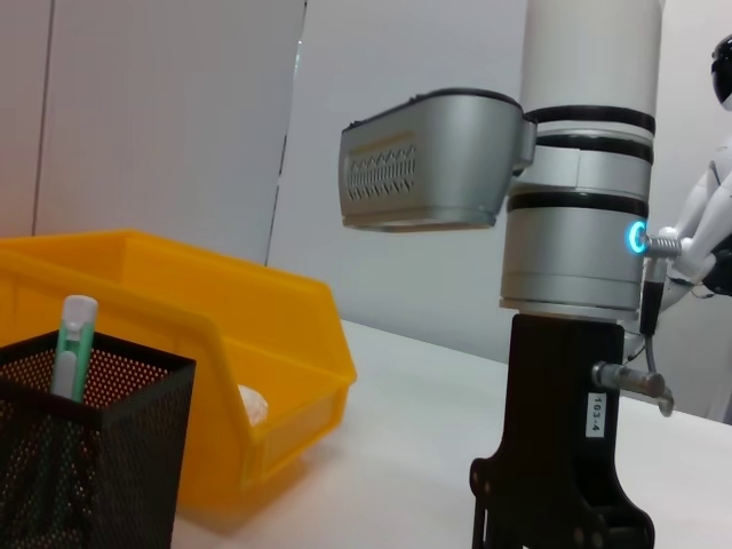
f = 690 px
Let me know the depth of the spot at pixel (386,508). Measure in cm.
44.4

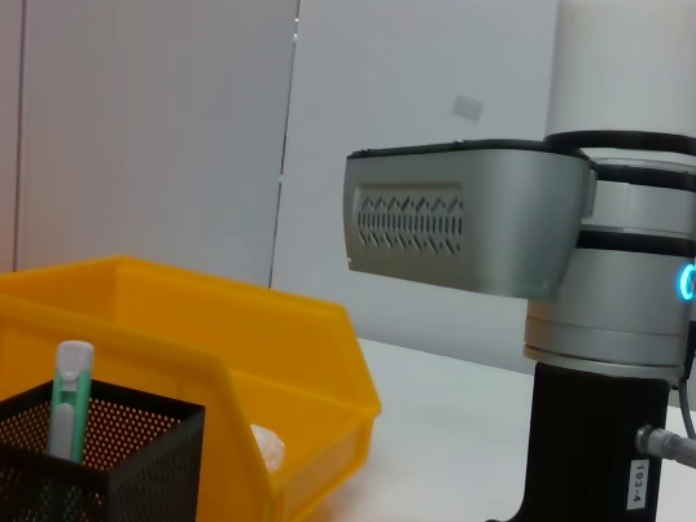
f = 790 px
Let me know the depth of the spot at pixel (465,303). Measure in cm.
85.0

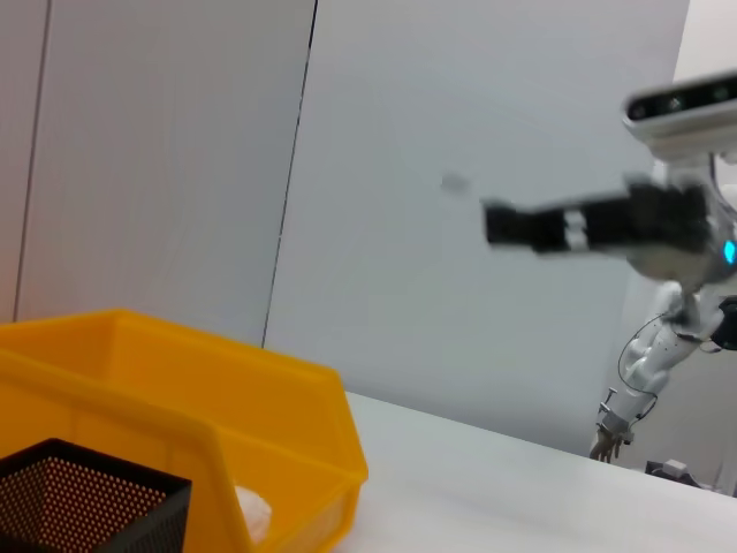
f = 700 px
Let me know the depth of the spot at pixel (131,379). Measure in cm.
50.3

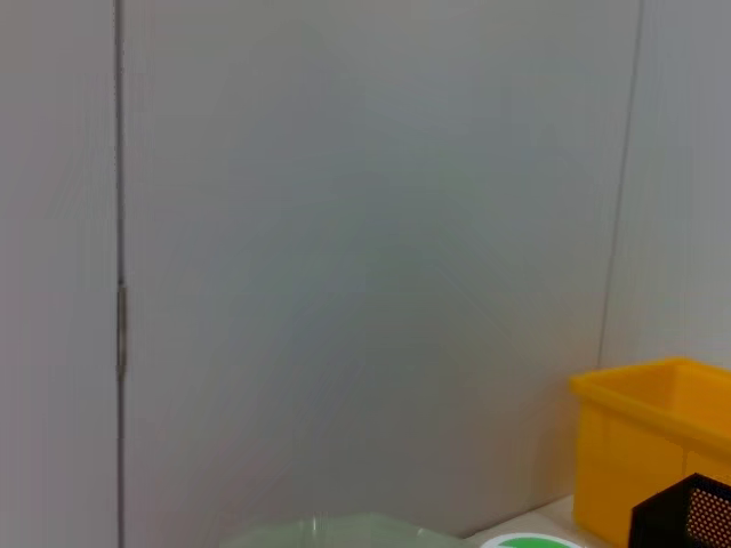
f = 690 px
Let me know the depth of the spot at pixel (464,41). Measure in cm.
44.3

